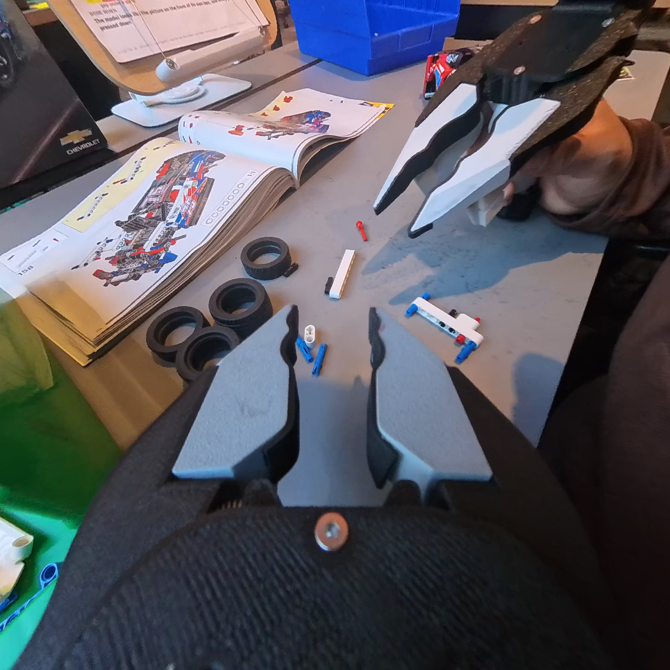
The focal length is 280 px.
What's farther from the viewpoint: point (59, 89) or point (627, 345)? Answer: Point (59, 89)
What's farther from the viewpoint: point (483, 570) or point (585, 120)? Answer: Point (585, 120)
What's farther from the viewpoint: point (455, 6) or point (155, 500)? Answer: Point (455, 6)
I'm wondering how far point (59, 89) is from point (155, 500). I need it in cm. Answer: 57 cm
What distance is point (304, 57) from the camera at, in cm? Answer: 63 cm
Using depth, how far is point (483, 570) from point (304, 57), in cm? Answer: 88 cm
